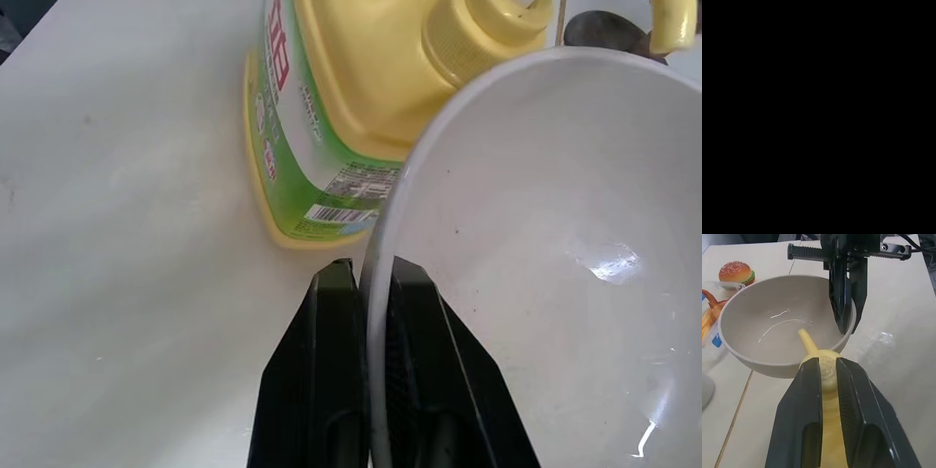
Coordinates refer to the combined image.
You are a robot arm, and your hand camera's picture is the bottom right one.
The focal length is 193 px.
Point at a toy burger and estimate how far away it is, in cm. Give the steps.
Location: (736, 272)
Edges: (720, 269), (754, 275)
Apparent span = sqrt((754 - 720)**2 + (275 - 269)**2) = 35 px
Actual span ~ 8.2 cm
Distance from the camera = focal length * actual span / apparent span = 193 * 8.2 / 35 = 45.2 cm
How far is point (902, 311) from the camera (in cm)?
40.8
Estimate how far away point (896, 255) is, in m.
0.19
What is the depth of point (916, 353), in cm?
34.5
